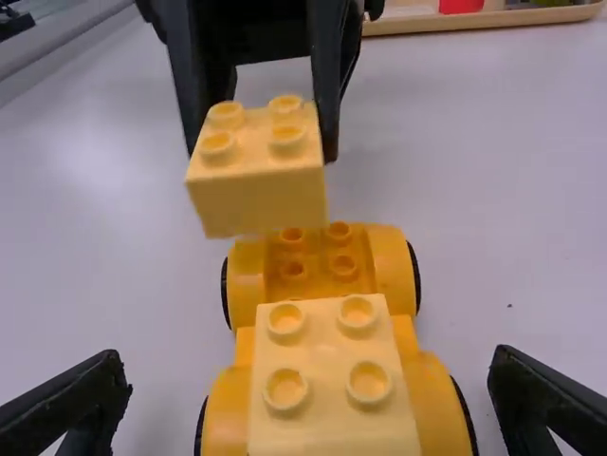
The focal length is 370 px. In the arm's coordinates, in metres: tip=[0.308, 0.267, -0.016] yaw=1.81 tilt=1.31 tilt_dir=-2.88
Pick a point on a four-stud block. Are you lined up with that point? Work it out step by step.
Four-stud block: pixel (258, 180)
Spot straight below the gripper: (307, 369)
Gap right in the image ≈ -0.008 m
Gap up in the image ≈ 0.023 m
Image right, in the arm's axes = (cos(yaw), sin(yaw)) = (cos(1.81), sin(1.81)) = (-0.237, 0.972)
Image up, in the arm's axes = (-sin(yaw), cos(yaw)) = (-0.972, -0.237)
Move = gap right · image right + gap up · image up = -0.008 · (-0.237, 0.972) + 0.023 · (-0.972, -0.237) = (-0.020, -0.013) m
Target = tip + move = (0.308, 0.267) + (-0.020, -0.013) = (0.288, 0.254) m
Length of the move = √((-0.020)² + (-0.013)²) = 0.024 m
Lined up (within 0.02 m)? 0.024 ≥ 0.02, so no
